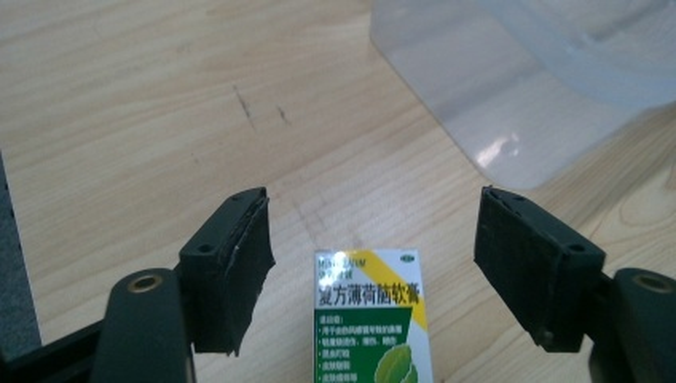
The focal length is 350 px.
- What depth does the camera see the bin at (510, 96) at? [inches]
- 9.5 inches or so.
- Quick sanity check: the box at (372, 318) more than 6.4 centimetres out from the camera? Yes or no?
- Yes.
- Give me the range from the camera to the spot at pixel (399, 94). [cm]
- The depth is 24.0 centimetres.
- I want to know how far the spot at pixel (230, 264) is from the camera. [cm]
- Somewhere near 7.4 centimetres.
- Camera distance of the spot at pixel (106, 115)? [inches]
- Its depth is about 9.1 inches.
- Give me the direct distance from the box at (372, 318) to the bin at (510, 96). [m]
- Somewhere around 0.190 metres.
